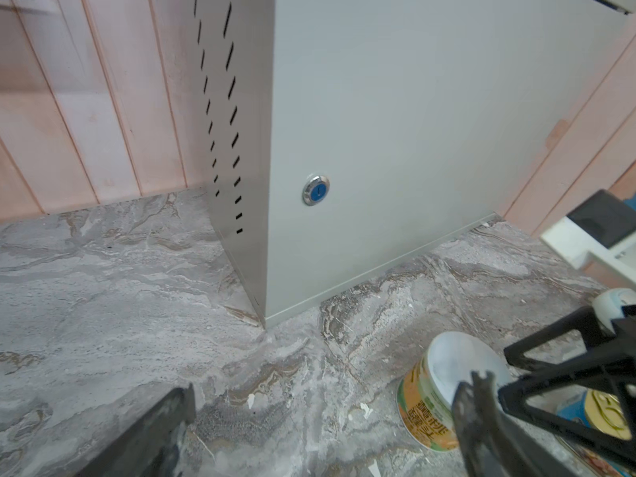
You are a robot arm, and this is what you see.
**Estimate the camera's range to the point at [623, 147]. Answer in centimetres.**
48.6

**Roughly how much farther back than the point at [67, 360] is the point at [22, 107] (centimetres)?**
8.9

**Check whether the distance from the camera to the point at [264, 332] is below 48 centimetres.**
Yes

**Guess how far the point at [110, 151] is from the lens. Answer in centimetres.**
43.4

